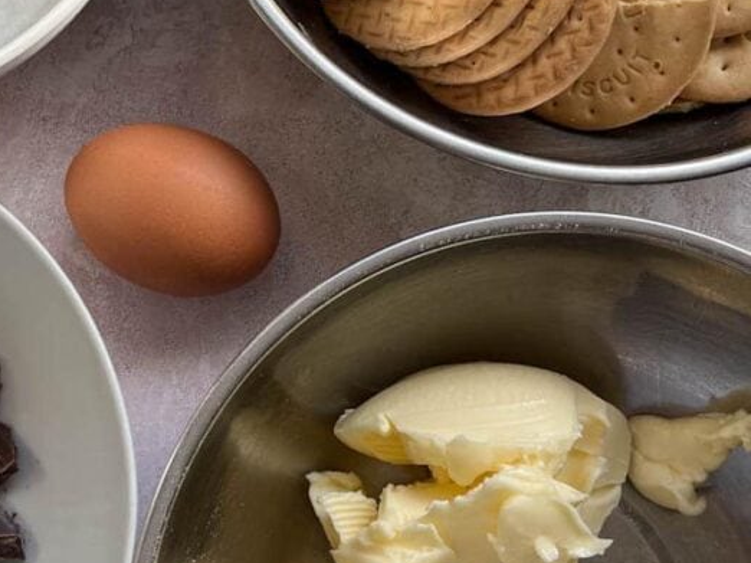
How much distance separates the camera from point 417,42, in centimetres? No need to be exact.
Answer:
57 cm.
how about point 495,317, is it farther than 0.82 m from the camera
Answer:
No.
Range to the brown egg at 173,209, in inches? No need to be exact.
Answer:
23 in.
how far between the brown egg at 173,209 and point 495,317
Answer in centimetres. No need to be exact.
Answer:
9 cm.
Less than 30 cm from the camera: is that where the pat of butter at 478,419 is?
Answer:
No.
